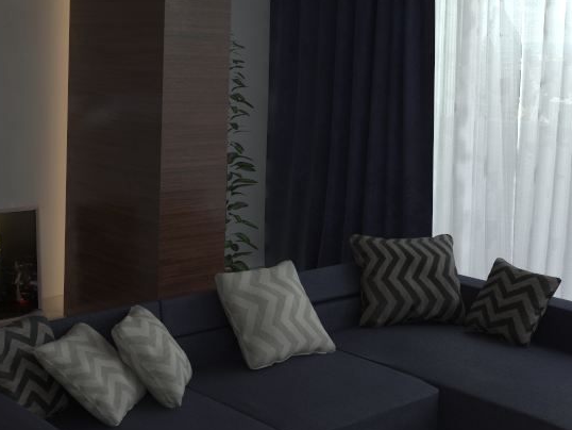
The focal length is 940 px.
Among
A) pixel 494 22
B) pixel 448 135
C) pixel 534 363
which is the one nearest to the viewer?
pixel 534 363

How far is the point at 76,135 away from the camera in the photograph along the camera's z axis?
5910mm

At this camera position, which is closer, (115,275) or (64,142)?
(115,275)

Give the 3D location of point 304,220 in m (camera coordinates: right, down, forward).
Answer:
(0.14, 0.04, 6.85)

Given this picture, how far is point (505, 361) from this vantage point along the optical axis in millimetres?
4317

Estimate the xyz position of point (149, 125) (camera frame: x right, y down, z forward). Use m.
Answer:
(-0.76, -0.50, 5.29)

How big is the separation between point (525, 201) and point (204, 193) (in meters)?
1.88

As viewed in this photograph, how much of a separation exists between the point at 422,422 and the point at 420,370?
0.98 ft

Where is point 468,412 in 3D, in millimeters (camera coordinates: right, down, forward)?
(769, 823, 4029)

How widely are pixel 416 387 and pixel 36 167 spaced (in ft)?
10.00

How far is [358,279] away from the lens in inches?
198

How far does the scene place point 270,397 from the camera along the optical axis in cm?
393

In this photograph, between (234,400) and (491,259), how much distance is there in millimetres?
2326

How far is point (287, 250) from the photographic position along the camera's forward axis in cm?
700

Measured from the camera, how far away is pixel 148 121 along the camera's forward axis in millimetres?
5294

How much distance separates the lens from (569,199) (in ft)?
17.0

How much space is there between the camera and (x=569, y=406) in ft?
12.6

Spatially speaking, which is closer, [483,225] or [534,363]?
[534,363]

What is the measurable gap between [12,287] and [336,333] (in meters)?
2.27

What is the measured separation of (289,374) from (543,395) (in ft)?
3.53

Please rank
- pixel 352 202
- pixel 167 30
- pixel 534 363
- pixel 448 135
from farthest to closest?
pixel 352 202 → pixel 448 135 → pixel 167 30 → pixel 534 363

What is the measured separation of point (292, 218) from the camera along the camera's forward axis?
6906mm
